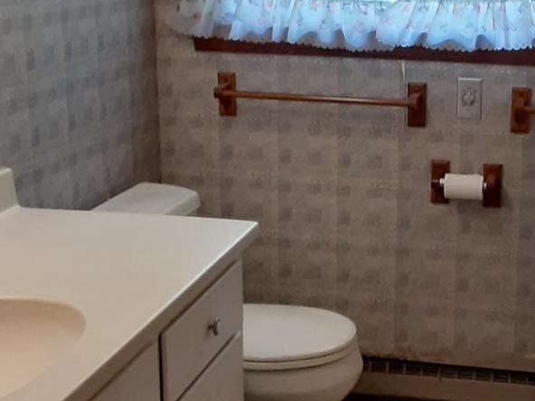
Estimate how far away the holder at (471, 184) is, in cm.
305.4
